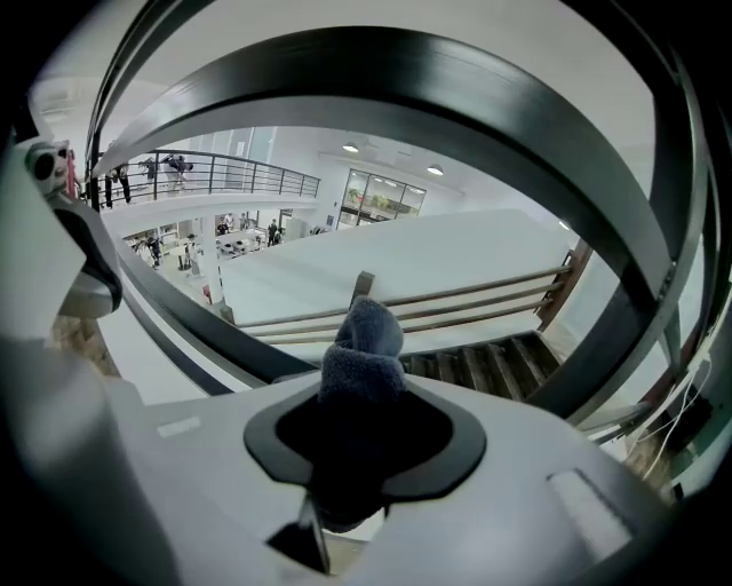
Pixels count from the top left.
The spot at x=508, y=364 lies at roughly 1.3 m from the camera.
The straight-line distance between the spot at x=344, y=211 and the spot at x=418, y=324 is 7.1 m.
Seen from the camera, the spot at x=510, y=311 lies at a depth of 1.4 m.
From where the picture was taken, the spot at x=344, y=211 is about 7.4 m away.
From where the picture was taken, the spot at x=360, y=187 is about 6.8 m away.
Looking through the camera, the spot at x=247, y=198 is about 3.5 m away.
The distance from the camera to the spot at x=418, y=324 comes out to 1.7 m.
